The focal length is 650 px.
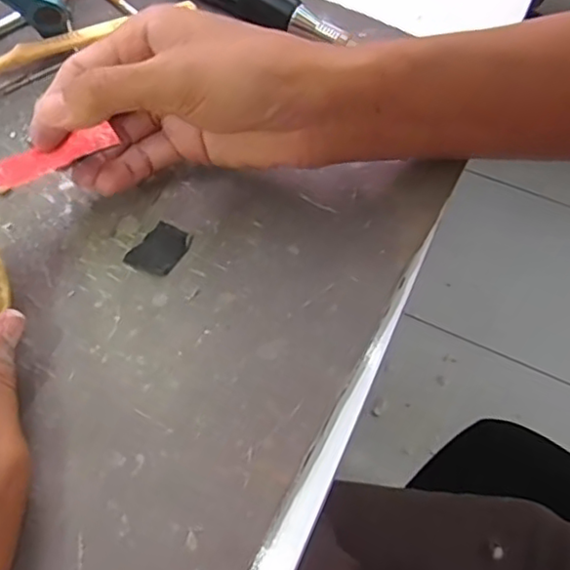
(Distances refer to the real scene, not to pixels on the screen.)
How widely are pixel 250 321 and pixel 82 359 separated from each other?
71 mm

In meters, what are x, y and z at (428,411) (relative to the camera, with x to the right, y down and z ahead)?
(0.243, 0.212, 1.132)

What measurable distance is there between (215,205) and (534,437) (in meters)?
0.51

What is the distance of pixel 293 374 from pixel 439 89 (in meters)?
0.14

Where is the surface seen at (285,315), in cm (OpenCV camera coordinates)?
(0.0, 1.3, 28.2)

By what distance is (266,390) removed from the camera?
10.41 inches

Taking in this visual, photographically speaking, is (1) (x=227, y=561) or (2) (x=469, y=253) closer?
(1) (x=227, y=561)

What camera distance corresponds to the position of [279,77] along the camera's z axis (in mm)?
249

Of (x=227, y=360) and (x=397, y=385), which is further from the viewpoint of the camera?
(x=397, y=385)

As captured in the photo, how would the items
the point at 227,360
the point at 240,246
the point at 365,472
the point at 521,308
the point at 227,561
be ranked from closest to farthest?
the point at 227,561 → the point at 227,360 → the point at 240,246 → the point at 365,472 → the point at 521,308

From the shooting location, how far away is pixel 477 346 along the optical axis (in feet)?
3.99

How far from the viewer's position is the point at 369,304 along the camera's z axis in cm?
28.9

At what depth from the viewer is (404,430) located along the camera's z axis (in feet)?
3.65

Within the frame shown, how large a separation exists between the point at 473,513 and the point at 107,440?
35.7cm

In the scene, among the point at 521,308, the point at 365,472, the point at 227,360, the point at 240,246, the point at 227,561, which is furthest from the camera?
the point at 521,308

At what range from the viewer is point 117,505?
23.7cm

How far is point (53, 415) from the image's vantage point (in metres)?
0.25

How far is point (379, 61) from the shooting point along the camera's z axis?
0.26 meters

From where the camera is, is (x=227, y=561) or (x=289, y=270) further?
(x=289, y=270)

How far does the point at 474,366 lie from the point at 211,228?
3.234 feet

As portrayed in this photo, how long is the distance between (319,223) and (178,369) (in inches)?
3.90

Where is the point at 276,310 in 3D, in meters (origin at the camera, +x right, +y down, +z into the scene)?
(-0.004, 0.011, 0.284)

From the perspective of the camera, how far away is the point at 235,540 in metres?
0.23
